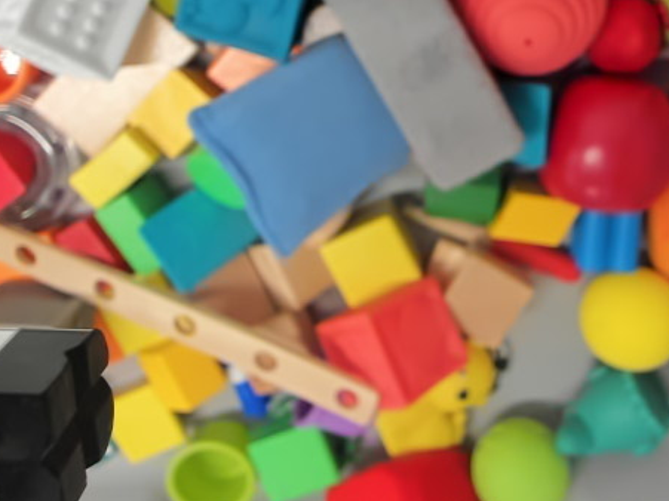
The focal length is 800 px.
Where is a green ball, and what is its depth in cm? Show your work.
Location: (519, 464)
Opposite edges: (470, 463), (567, 463)
Size in pixels = 567 − 470 = 97 px
Real size ≈ 5.6 cm
Depth = focal length × real size / size in pixels = 800 × 5.6 / 97 = 46.2 cm
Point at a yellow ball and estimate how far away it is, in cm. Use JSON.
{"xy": [634, 319], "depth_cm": 42.2}
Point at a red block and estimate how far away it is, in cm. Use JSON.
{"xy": [396, 340], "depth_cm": 40.4}
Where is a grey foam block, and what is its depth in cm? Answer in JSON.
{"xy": [416, 48], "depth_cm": 36.3}
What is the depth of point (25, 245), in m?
0.431
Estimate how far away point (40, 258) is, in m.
0.431
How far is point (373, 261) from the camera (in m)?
0.425
